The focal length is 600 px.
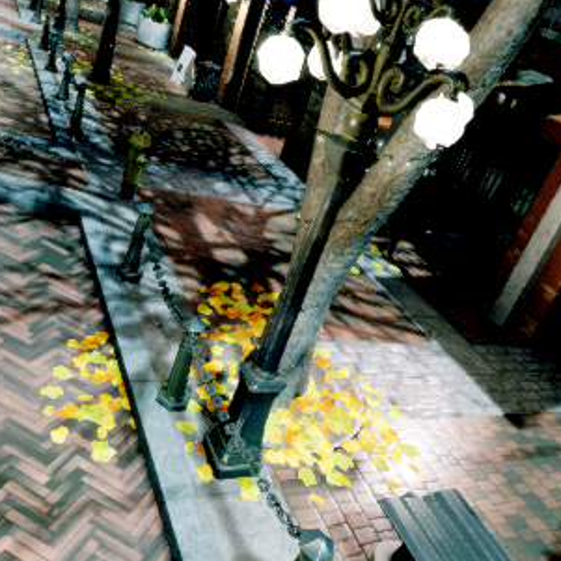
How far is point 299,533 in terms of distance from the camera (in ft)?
10.9

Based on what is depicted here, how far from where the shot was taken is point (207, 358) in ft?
18.7

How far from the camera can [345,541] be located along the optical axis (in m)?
4.40

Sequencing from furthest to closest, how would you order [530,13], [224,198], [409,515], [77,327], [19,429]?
[224,198] → [77,327] → [19,429] → [409,515] → [530,13]

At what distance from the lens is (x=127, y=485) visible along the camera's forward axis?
4344 mm

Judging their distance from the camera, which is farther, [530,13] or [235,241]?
[235,241]

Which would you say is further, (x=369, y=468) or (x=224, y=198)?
(x=224, y=198)

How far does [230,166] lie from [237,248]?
3538 mm

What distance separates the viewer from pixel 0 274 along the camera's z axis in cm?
606

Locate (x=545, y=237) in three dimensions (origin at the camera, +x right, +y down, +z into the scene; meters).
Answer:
(3.67, -0.60, 8.22)

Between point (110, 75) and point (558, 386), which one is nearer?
point (558, 386)

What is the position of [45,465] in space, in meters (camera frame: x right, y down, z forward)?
(-1.66, 1.30, 4.27)

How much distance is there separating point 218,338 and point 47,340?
5.29 feet

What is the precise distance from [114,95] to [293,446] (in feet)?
33.6

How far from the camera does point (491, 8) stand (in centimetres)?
380

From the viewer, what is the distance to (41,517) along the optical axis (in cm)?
392

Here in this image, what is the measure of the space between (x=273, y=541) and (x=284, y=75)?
10.0ft

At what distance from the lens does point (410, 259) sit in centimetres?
1003

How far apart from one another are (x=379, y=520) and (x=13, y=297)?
155 inches

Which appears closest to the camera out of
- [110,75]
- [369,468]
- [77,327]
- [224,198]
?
[369,468]

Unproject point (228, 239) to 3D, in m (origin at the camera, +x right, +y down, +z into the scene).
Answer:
(-0.73, -0.58, 8.32)

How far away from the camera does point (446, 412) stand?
6.26m

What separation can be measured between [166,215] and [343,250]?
4213 millimetres
